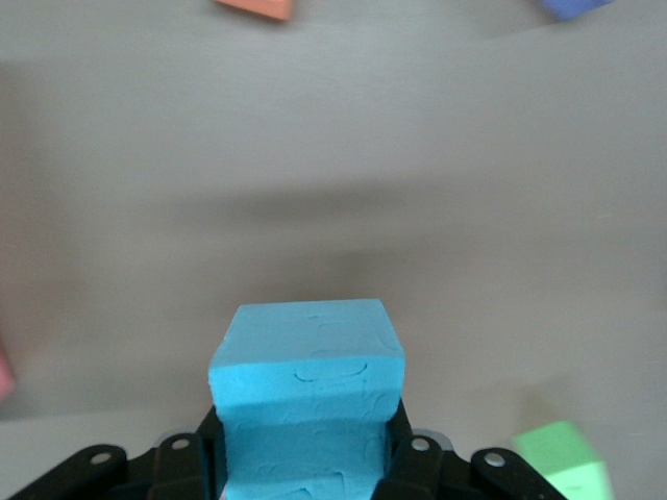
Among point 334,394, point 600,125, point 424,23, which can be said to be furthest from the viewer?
point 600,125

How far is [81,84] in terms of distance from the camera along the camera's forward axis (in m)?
0.32

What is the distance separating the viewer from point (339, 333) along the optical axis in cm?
14.4

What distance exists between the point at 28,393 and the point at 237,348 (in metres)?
0.41

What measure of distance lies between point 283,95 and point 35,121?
0.674ft

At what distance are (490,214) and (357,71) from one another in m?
0.17

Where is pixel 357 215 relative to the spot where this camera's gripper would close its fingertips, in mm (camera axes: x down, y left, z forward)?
(-98, -30, 204)

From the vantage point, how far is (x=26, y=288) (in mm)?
376

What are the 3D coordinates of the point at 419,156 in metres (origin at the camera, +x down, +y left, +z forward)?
(-0.086, -0.073, 0.354)

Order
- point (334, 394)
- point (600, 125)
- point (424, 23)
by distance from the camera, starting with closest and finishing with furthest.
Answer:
point (334, 394)
point (424, 23)
point (600, 125)

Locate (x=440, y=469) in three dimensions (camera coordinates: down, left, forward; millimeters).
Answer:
(57, -28, 107)

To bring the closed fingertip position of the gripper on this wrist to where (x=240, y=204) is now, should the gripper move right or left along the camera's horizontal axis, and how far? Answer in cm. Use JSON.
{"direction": "left", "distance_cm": 7.6}

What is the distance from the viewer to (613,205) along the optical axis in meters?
0.38

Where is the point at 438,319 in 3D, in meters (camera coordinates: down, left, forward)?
(0.065, -0.102, 0.407)

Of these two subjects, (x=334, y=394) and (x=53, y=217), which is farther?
(x=53, y=217)

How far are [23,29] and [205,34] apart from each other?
0.450 feet

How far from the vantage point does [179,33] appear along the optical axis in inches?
12.37

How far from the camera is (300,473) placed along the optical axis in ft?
0.43

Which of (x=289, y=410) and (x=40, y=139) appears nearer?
(x=289, y=410)

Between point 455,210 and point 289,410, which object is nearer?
point 289,410

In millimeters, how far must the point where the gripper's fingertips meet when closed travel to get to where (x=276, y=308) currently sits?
43

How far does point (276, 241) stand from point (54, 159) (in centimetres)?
19.9

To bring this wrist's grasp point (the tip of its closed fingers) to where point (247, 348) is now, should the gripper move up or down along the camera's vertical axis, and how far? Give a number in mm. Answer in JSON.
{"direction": "up", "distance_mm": 31}

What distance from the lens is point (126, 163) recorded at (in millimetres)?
344

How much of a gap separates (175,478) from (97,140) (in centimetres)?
32.8

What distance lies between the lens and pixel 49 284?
1.232 feet

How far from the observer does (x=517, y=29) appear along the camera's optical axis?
1.065 ft
